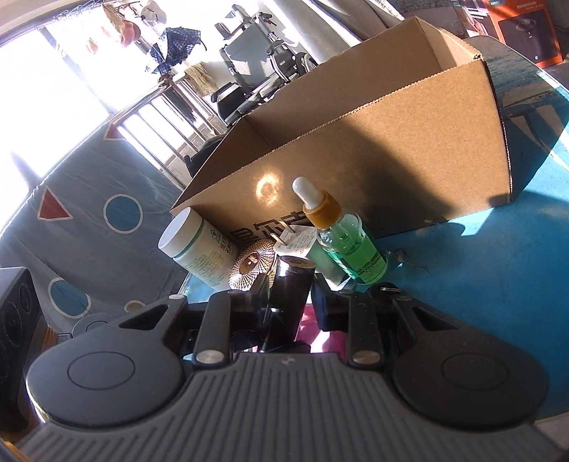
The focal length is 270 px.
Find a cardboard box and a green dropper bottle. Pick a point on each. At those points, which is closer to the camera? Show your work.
Cardboard box: at (376, 125), depth ~ 13.9 cm
Green dropper bottle: at (342, 236), depth ~ 16.6 cm
Depths: 13.9 < 16.6
Closer: cardboard box
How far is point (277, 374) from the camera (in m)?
0.05
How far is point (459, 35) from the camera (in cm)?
121.8
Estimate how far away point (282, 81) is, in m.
1.27
